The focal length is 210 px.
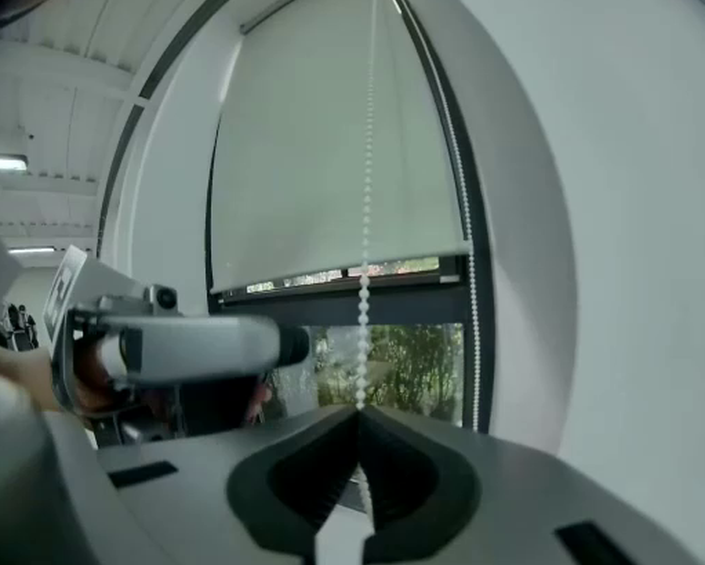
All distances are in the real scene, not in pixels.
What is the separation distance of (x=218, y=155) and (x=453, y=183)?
0.78 metres

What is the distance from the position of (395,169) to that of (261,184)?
1.201 feet

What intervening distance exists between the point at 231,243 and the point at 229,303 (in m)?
0.19

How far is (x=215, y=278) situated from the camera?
619 mm

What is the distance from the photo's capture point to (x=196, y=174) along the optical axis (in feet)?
1.97

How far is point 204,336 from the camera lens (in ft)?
0.25

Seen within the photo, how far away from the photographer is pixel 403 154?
0.36m

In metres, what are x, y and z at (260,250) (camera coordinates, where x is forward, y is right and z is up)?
(0.525, -0.243, 0.086)

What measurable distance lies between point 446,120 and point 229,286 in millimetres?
673

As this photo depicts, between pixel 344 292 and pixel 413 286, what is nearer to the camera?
pixel 413 286

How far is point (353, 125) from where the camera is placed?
1.338 ft

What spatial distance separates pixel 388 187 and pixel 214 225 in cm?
58.2

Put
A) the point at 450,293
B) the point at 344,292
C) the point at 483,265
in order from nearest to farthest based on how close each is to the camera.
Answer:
the point at 483,265 → the point at 450,293 → the point at 344,292

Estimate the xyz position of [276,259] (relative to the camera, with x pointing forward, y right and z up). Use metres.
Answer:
(0.499, -0.187, 0.059)

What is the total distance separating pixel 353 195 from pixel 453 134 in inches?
8.43

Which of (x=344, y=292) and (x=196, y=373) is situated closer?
(x=196, y=373)

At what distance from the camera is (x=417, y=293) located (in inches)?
14.50

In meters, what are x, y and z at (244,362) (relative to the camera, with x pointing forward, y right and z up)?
(0.079, -0.046, -0.033)

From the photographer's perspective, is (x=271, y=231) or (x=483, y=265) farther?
(x=271, y=231)

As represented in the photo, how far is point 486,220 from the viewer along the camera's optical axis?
271mm

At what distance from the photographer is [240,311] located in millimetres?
597

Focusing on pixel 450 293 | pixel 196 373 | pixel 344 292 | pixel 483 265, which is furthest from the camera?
pixel 344 292

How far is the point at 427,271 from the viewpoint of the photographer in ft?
1.20
